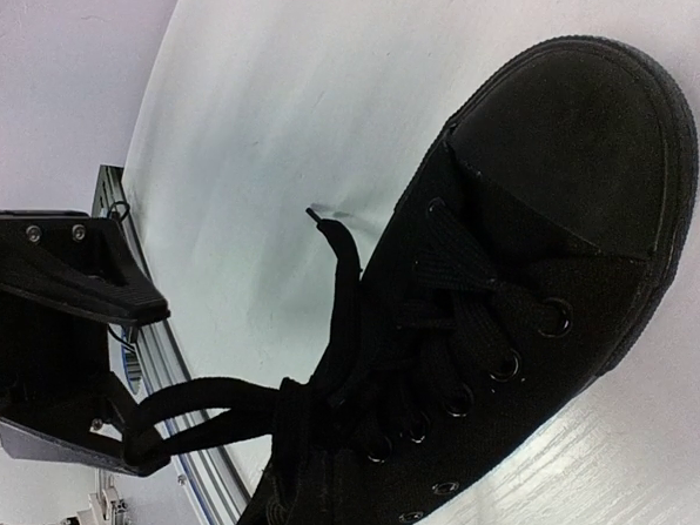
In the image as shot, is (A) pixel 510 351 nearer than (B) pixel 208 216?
Yes

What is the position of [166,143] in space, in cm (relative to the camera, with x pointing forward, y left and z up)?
(39.6, 19.8, 12.9)

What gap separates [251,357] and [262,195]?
4.19 inches

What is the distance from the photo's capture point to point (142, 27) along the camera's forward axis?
433 mm

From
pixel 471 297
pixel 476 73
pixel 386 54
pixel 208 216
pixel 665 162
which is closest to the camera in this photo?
pixel 665 162

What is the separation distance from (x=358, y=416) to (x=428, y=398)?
2.5 centimetres

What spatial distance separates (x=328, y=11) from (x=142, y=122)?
38.5cm

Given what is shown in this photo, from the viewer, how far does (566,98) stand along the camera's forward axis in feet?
0.274

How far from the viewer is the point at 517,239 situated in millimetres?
92

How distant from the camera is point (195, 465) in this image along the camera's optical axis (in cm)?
30.8

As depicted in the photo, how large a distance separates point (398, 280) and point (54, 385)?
0.502ft

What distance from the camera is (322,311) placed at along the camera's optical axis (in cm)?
20.7

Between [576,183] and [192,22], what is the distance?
1.464 ft

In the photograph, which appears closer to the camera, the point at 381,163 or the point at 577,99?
the point at 577,99

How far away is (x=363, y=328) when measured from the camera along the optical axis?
0.128m

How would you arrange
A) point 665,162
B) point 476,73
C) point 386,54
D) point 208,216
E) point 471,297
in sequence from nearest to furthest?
1. point 665,162
2. point 471,297
3. point 476,73
4. point 386,54
5. point 208,216

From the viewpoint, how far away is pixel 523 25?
0.127m

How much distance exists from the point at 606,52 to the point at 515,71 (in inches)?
1.10

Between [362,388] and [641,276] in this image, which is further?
[362,388]

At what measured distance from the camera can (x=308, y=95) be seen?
21.9cm

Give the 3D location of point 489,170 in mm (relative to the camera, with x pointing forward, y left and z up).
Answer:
(100, -36, 24)

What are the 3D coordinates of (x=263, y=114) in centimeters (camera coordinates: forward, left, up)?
(25.3, 5.7, 9.8)

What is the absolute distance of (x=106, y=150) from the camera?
523 mm
